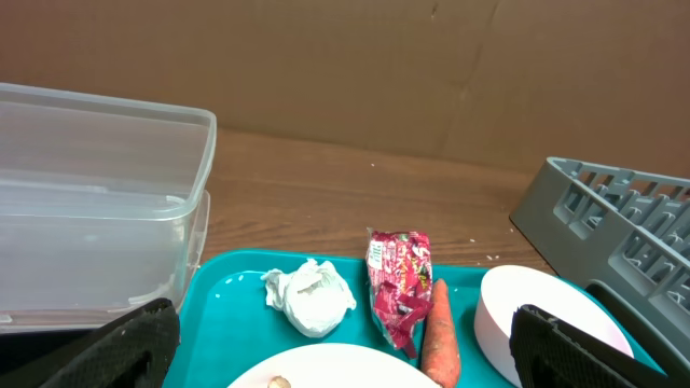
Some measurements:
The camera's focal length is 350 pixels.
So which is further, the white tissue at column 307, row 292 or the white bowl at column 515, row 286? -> The white bowl.
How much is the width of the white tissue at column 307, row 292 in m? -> Roughly 0.056 meters.
